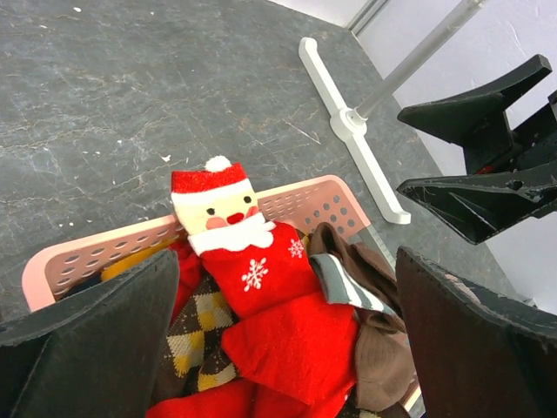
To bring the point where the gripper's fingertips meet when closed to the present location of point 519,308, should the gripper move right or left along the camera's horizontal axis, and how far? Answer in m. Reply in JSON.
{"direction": "right", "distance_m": 0.053}

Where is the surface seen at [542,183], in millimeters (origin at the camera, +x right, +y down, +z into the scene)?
(177, -17, 245)

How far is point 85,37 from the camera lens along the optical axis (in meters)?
0.408

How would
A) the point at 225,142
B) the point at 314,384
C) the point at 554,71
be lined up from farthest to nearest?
the point at 554,71 → the point at 225,142 → the point at 314,384

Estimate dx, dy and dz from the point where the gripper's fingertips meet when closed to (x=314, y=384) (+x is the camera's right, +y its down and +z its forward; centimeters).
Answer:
(2.0, 9.0, 8.2)

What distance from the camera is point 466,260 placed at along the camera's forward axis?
2.152ft

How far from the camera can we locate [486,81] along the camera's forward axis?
28.92 inches

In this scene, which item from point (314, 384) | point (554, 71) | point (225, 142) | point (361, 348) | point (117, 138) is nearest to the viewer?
point (314, 384)

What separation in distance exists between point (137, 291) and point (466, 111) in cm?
32.3

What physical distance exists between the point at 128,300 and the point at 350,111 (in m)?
0.548

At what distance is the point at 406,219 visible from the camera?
22.16 inches

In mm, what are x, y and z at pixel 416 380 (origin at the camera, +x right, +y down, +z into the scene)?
(120, 149, 321)

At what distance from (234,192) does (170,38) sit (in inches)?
11.98

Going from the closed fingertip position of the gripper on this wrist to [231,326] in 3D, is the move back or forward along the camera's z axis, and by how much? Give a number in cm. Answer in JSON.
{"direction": "forward", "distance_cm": 8.8}

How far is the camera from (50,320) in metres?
0.081

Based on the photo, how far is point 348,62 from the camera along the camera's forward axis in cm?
79.0

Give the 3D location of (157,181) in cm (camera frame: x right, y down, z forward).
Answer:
(-11.7, -2.7, 37.0)

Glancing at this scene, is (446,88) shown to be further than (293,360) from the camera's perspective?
Yes

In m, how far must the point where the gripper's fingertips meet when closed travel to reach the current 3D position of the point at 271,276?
0.120

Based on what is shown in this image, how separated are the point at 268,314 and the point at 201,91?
325 millimetres

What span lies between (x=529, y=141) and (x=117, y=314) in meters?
0.343

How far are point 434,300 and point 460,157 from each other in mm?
767

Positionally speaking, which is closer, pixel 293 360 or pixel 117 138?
pixel 293 360

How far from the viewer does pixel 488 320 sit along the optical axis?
3.05 inches

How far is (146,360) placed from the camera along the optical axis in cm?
11.6

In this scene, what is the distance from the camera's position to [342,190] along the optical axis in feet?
1.285

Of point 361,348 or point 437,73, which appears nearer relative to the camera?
point 361,348
